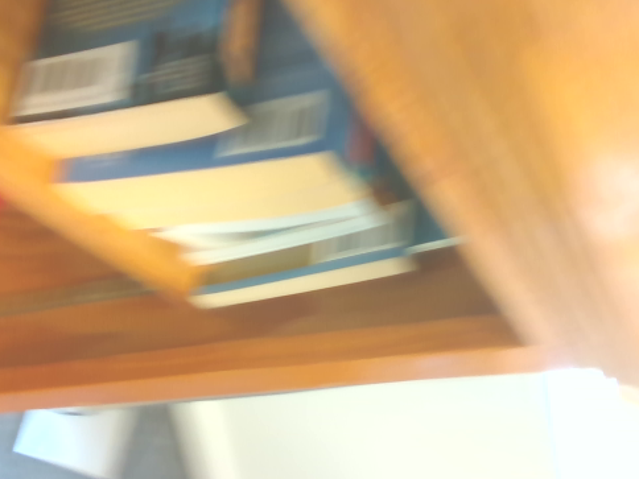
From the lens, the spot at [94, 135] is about 0.384 m away.
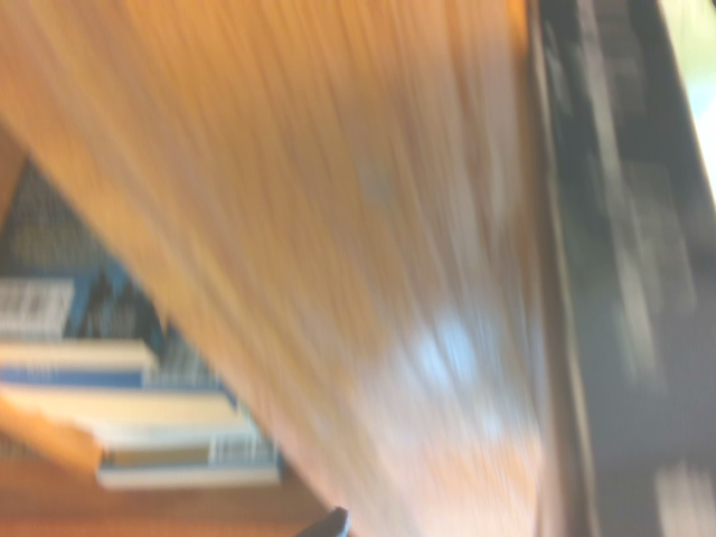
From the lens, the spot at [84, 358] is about 0.390 m away.
